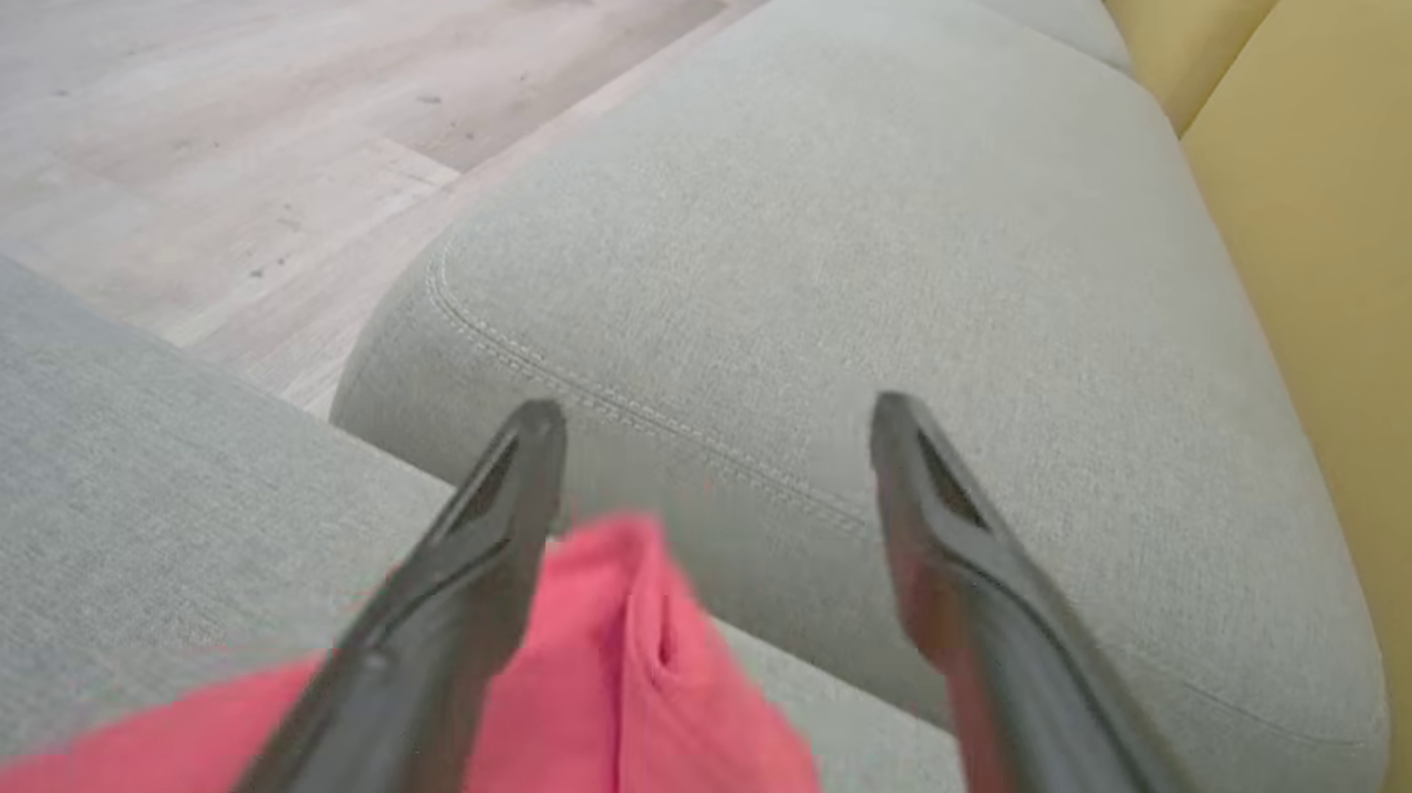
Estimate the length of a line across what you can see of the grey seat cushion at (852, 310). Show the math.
Physical size: about 49.9 cm
Edges: (552, 160), (1347, 559)
Apparent size = sqrt((1347 - 552)^2 + (559 - 160)^2) = 890 px
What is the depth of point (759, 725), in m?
0.24
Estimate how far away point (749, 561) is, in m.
0.37
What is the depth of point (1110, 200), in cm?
68.4
